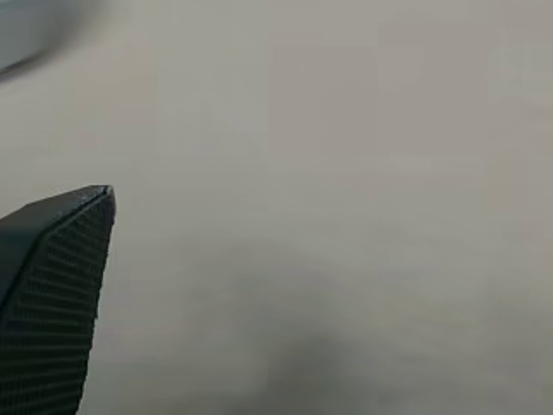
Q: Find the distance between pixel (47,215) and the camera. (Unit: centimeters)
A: 8.4 centimeters.
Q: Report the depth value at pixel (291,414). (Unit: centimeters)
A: 14.4 centimeters.
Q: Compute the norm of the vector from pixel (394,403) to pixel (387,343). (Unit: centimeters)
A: 1.4 centimeters.
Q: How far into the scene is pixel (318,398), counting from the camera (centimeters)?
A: 14.7 centimeters.
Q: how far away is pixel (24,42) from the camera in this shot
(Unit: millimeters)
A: 226 millimeters.
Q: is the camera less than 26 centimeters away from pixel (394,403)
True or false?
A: True.
